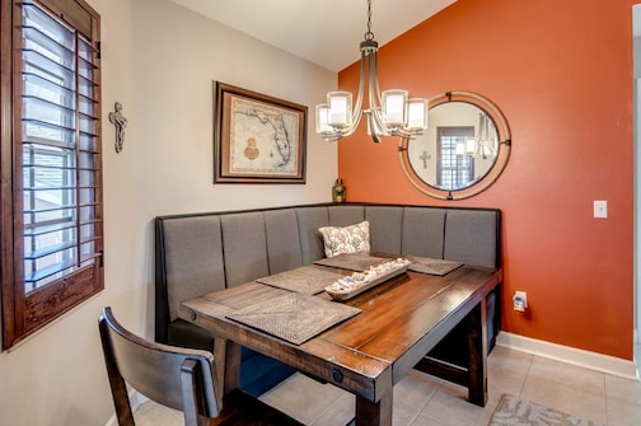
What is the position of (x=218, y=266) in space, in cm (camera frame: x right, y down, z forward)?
(-69, 35, 240)

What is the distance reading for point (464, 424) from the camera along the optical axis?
2043 mm

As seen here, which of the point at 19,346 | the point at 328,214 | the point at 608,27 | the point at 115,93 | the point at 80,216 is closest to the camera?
the point at 19,346

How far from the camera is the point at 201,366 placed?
80cm

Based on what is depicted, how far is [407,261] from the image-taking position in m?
2.30

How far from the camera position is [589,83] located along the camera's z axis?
2.51 meters

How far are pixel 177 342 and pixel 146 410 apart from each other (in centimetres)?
43

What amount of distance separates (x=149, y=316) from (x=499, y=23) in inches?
132

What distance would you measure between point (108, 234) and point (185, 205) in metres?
0.63

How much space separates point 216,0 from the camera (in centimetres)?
233

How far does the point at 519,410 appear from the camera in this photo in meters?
2.16

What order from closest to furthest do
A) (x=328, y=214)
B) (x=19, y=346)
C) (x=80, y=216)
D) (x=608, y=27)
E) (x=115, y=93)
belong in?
1. (x=19, y=346)
2. (x=80, y=216)
3. (x=115, y=93)
4. (x=608, y=27)
5. (x=328, y=214)

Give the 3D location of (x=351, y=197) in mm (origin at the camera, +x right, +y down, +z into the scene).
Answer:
(323, -168, 3797)

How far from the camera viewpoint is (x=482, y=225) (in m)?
2.89

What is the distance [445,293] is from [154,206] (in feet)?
5.79

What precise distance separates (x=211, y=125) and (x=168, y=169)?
48cm

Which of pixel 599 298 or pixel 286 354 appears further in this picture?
pixel 599 298

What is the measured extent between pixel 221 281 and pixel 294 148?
1.43 m

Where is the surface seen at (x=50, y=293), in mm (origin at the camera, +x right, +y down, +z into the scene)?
(-1015, 298, 1327)

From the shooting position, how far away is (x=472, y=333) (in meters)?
2.19

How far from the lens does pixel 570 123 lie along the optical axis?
102 inches

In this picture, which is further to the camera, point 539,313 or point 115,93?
point 539,313

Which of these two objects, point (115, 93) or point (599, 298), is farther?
point (599, 298)
